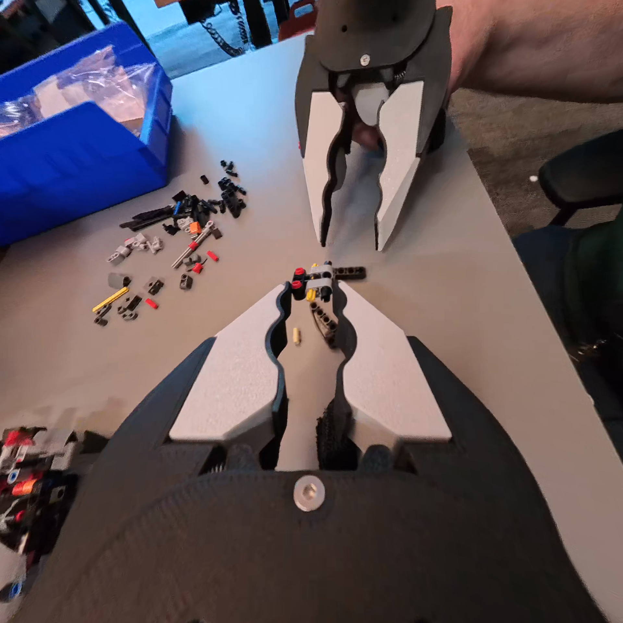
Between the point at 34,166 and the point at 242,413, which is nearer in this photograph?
the point at 242,413

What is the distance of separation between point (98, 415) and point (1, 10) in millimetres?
2378

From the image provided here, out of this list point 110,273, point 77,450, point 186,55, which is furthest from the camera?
point 186,55

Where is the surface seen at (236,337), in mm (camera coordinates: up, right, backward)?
(-9, -27, -94)

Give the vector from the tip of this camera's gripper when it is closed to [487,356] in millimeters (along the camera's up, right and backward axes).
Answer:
(-45, 114, -18)

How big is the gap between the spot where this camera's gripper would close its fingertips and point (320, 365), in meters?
0.07

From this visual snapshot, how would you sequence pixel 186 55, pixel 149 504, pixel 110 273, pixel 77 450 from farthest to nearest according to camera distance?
pixel 186 55
pixel 110 273
pixel 77 450
pixel 149 504

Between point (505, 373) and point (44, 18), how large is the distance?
2.47 metres

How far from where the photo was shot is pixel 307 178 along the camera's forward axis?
0.650 feet

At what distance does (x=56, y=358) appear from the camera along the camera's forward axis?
10.04 inches

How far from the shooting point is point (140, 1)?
3.46 meters

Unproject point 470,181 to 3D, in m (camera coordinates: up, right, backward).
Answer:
(0.115, 0.141, -0.231)

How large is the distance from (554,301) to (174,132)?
52.5 centimetres

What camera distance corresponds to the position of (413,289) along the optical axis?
0.20 metres

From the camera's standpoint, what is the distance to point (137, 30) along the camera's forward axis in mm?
1033

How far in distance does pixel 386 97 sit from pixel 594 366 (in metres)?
0.25

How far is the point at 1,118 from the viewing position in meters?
0.37

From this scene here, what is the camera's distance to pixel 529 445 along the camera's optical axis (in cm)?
14.6

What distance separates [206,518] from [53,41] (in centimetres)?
269.7

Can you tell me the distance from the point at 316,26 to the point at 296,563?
0.26 meters

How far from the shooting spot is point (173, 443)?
0.202ft

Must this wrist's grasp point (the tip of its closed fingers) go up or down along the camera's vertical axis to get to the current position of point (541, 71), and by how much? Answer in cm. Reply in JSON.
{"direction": "up", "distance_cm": 18.2}

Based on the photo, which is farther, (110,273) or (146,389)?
(110,273)

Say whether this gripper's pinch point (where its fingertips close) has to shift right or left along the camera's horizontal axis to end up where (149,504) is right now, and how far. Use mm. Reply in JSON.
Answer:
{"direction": "left", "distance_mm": 30}

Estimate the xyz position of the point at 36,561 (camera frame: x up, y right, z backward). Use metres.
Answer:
(-0.153, -0.168, -0.160)

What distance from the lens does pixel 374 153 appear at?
27.3cm
